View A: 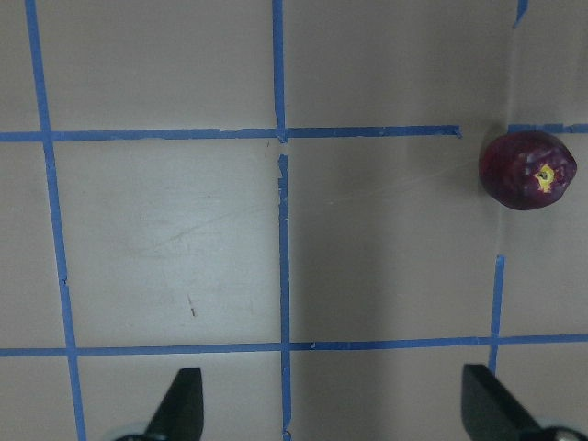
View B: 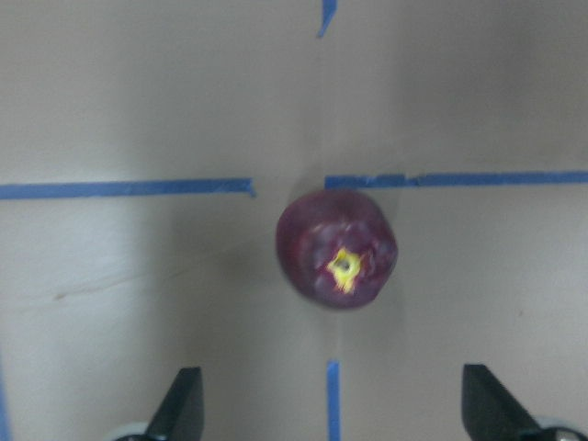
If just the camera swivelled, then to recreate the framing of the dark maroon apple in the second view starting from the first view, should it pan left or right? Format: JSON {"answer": "right"}
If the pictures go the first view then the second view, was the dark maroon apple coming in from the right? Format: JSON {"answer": "yes"}
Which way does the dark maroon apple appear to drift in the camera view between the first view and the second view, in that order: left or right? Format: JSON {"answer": "left"}
